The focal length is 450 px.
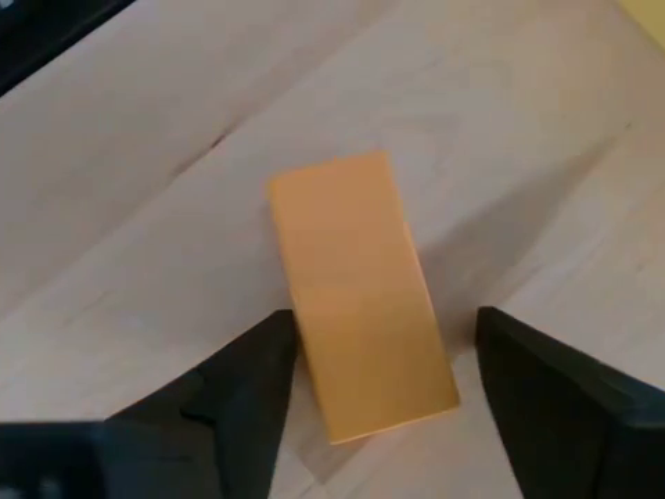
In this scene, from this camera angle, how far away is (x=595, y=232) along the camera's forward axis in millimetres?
108

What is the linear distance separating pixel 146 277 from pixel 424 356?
6.6 centimetres

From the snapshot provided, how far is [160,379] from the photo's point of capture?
0.336 ft

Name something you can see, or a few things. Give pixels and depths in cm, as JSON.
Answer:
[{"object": "orange block", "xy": [359, 290], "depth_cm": 9.6}]

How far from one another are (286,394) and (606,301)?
0.078 meters

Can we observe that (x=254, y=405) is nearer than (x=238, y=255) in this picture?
Yes

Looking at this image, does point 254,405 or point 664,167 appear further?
point 664,167

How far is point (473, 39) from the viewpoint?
0.385 feet

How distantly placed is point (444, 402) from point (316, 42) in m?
0.093

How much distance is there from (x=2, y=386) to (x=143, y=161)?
60 millimetres

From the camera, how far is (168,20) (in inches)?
4.68

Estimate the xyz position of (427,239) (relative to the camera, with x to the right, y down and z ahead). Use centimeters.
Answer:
(2.3, -0.2, 10.8)

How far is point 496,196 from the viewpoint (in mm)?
109

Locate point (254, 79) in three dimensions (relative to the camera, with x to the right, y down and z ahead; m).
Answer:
(-0.020, -0.043, 0.116)

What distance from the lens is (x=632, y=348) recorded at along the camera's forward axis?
103 millimetres

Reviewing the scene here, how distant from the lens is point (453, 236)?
108mm

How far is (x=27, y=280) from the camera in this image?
0.350 ft
